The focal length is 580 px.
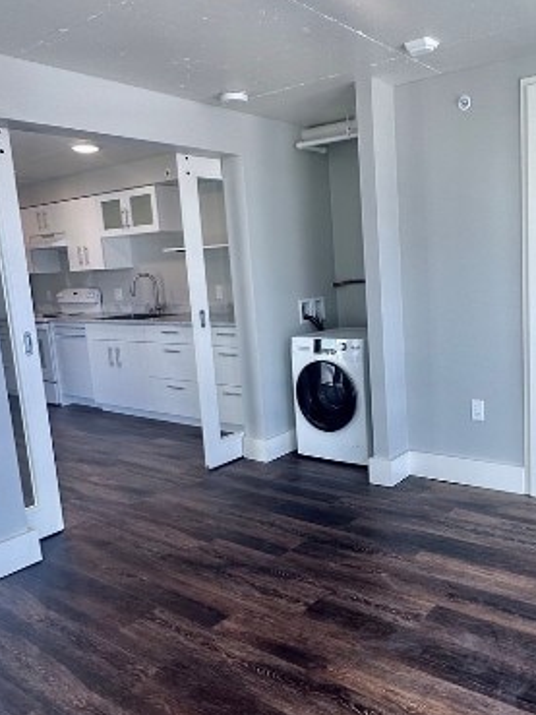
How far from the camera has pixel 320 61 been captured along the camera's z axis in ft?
9.23

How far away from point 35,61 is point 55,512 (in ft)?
7.26

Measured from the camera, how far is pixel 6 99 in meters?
2.82

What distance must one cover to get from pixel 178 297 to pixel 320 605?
4091 mm

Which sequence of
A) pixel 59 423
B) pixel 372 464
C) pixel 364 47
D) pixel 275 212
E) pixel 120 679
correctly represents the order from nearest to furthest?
pixel 120 679
pixel 364 47
pixel 372 464
pixel 275 212
pixel 59 423

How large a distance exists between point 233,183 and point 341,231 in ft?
3.40

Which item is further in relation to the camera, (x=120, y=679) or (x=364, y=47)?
(x=364, y=47)

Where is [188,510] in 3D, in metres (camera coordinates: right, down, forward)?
(-0.40, 0.87, 3.43)

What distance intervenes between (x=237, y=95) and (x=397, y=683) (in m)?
3.01

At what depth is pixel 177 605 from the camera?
247cm

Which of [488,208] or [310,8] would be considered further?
[488,208]

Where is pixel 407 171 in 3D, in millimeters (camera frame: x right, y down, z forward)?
(833, -1078, 3250)

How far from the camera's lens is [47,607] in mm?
2606

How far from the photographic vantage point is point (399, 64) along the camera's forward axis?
2.85m

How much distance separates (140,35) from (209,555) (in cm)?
232

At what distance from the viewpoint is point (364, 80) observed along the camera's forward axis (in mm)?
3047

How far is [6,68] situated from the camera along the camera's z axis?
2.81m

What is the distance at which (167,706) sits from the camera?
1901 millimetres

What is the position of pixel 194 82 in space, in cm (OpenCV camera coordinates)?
(-35, -146, 317)

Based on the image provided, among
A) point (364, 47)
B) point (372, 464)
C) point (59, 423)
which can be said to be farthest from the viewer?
point (59, 423)

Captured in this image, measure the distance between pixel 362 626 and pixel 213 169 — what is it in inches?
116

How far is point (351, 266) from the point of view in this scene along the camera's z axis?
4.53m

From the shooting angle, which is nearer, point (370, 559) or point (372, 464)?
point (370, 559)
